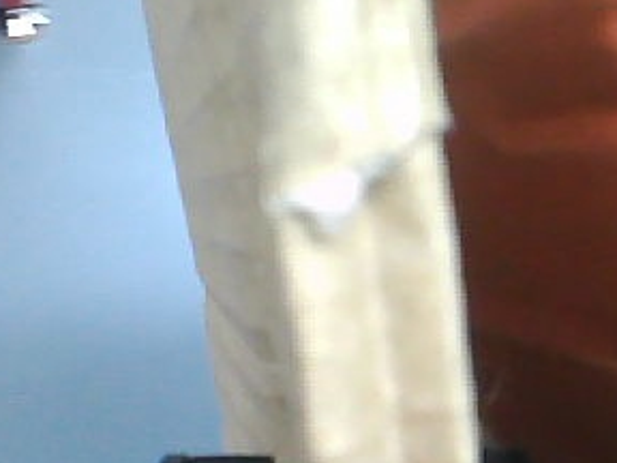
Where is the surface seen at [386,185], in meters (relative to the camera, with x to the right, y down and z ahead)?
(0.006, -0.004, 0.081)

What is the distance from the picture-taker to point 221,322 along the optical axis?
18.6 cm

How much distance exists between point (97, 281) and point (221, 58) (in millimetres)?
958

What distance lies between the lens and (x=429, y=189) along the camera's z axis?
0.272 feet

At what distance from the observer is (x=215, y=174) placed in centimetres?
16.4

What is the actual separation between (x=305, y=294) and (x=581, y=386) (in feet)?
0.291

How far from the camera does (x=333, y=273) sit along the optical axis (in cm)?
8.1

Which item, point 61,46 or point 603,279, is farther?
point 61,46

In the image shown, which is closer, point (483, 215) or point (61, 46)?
point (483, 215)

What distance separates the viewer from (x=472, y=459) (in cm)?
8.3

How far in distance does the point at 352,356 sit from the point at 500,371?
4.43 inches

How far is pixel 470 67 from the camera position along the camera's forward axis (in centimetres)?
16.9

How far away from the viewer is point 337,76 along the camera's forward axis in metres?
0.081

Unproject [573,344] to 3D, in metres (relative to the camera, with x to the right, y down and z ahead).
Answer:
(0.040, 0.017, 0.158)

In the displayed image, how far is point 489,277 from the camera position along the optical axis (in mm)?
185

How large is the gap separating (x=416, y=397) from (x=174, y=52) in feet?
0.422

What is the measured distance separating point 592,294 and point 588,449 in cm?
2.5

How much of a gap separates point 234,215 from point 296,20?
0.065m

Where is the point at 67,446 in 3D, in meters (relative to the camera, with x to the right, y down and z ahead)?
(-0.242, 0.217, 1.075)

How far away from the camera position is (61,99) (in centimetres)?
109.4
